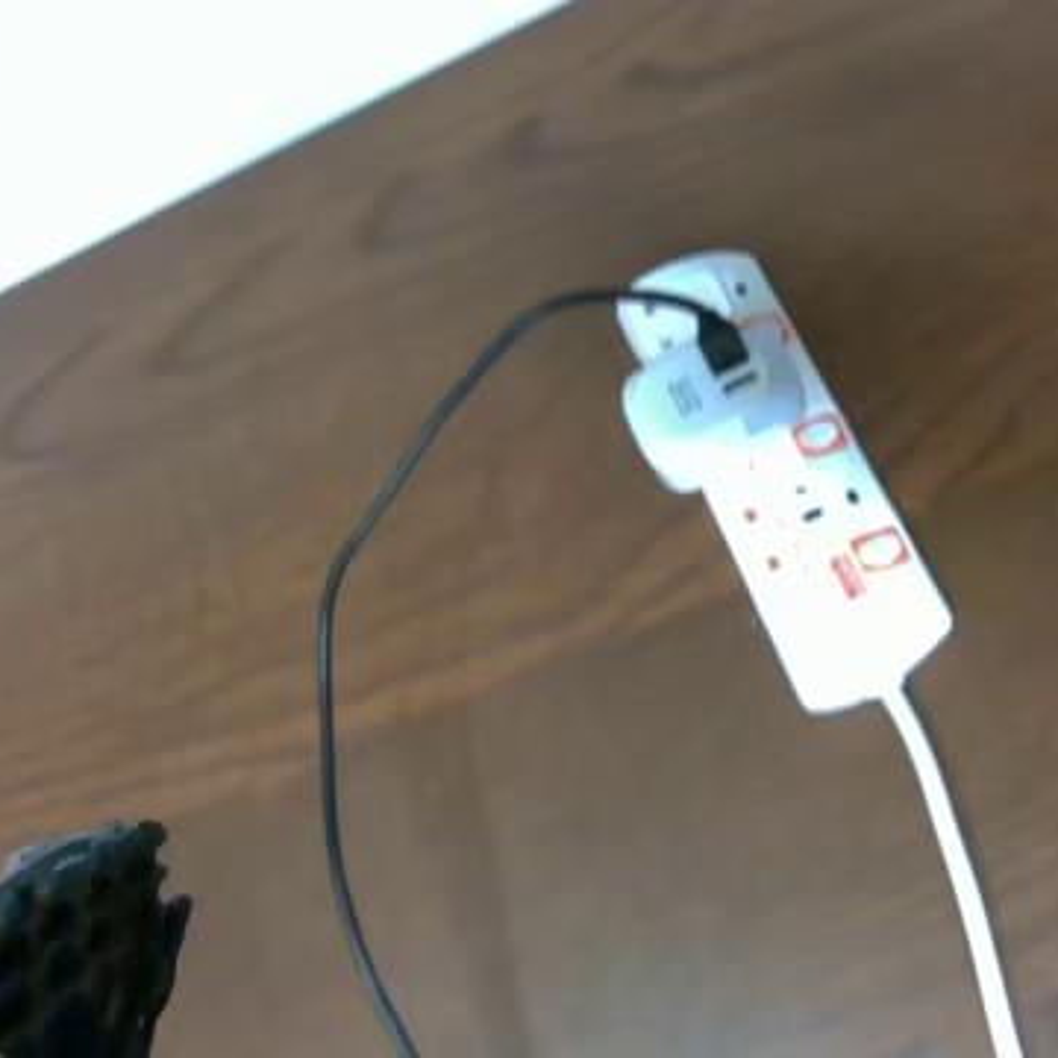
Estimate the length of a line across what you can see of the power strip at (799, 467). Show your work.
Actual size ~ 6.6 cm
Edges: (712, 508), (856, 441)
Size in the image = sqrt((856 - 712)**2 + (508 - 441)**2) = 159 px
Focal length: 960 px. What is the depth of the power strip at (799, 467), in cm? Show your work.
Depth = focal length * actual size / size in the image = 960 * 6.6 / 159 = 39.8 cm
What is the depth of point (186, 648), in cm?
46.3
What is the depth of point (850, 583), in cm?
37.2
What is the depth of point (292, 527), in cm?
46.9
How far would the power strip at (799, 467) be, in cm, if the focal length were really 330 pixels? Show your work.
Depth = focal length * actual size / size in the image = 330 * 6.6 / 159 = 13.7 cm
